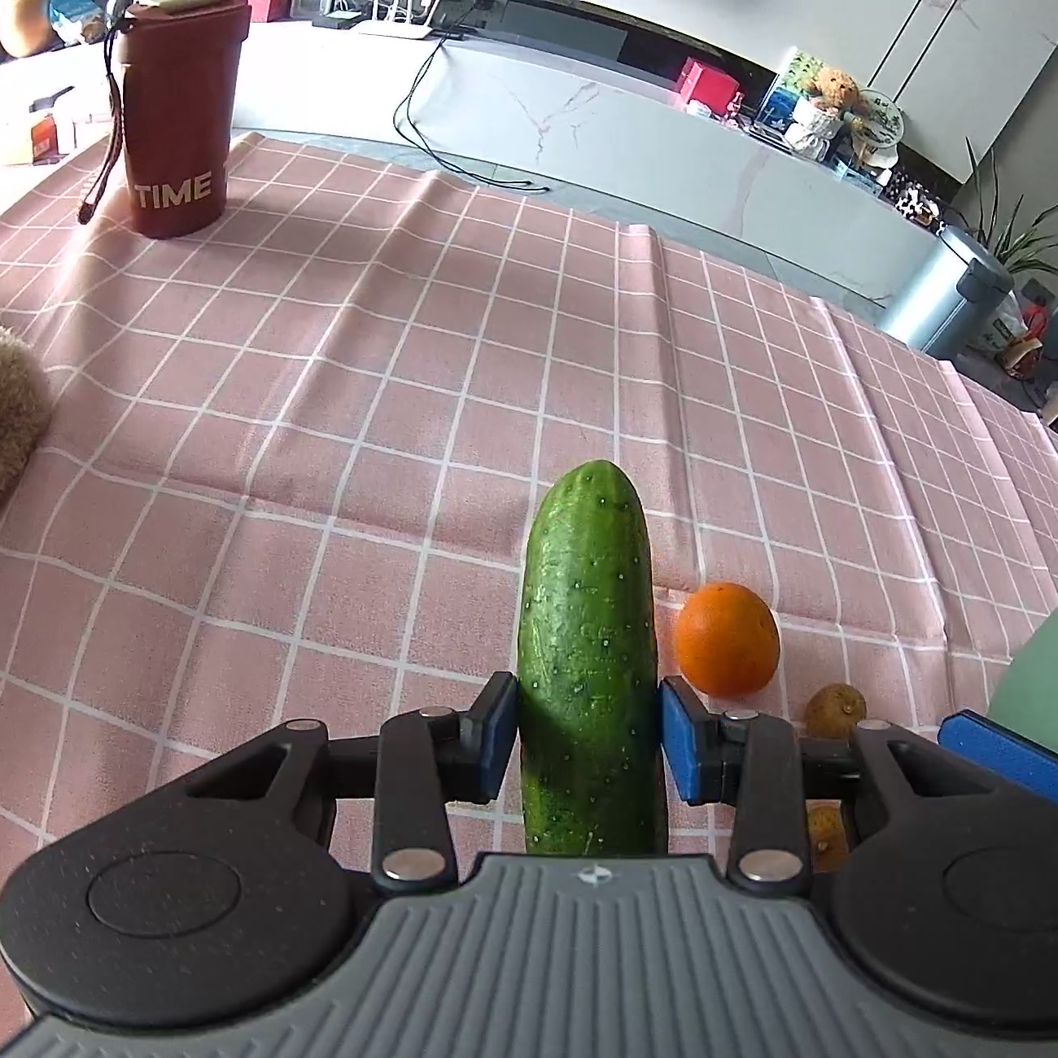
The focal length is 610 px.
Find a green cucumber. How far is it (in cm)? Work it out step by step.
Position in the image: (588, 655)
Opposite edges: (517, 663), (657, 655)
Span in the image = √((657 - 517)² + (663 - 655)²) = 140 px
True span ≈ 3.4 cm
Depth = focal length × true span / span in the image = 610 × 3.4 / 140 = 14.8 cm
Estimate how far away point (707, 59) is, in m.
1.32
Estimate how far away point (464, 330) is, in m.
0.31
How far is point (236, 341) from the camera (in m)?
0.25
